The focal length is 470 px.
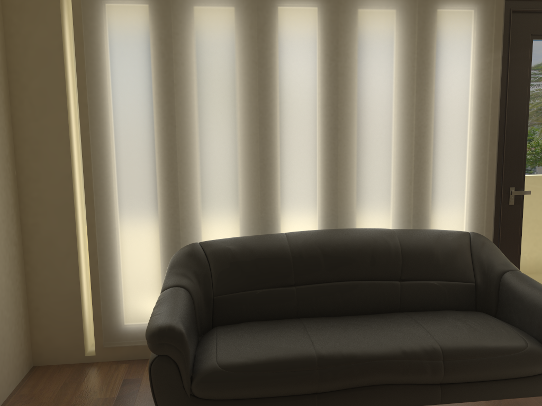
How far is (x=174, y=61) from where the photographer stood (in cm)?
305

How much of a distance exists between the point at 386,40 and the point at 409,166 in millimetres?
876

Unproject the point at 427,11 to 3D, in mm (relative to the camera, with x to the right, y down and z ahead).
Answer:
(1065, -1306, 3196)

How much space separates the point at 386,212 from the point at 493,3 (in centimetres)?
162

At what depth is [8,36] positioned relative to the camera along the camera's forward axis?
2938mm

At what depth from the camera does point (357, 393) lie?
2.38m

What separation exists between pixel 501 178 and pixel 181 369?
8.57 ft

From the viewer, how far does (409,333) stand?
2.55m

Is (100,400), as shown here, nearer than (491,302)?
Yes

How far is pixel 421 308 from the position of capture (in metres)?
2.99

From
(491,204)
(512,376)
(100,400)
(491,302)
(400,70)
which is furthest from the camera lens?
(491,204)

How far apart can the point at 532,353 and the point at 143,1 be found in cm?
306

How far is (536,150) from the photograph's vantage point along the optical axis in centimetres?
350

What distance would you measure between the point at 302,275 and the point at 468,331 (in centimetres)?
98

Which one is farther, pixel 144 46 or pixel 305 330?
pixel 144 46

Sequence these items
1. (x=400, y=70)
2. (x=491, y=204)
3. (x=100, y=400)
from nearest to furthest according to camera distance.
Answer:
(x=100, y=400)
(x=400, y=70)
(x=491, y=204)

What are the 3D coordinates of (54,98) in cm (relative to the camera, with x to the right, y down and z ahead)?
(-139, -68, 302)

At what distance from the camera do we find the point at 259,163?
320 cm

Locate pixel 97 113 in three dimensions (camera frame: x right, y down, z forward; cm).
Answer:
(-112, -58, 304)

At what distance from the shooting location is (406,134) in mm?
3291

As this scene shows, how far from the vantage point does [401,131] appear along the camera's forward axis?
10.8ft

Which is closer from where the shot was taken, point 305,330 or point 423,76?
point 305,330

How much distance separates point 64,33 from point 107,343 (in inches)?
82.3
